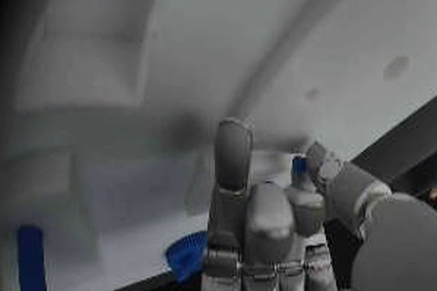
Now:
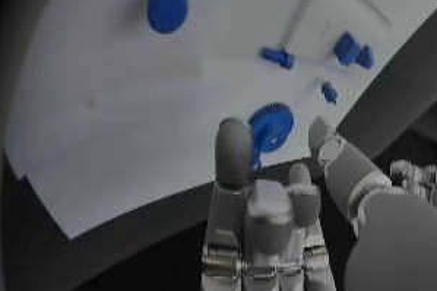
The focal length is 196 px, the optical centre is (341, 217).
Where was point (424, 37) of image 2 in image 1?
[383, 142]
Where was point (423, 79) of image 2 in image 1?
[384, 167]
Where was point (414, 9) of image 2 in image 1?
[364, 131]
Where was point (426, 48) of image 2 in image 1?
[386, 149]
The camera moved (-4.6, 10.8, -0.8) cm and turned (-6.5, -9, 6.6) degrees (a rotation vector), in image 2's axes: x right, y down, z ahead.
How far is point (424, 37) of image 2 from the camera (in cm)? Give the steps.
Same point in image 1: (383, 142)
Lens distortion: too large to triangulate
Depth by eye ≈ 24.1 cm
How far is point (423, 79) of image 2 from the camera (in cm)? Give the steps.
Same point in image 1: (384, 167)
Lens distortion: too large to triangulate
Depth by eye ≈ 38.4 cm
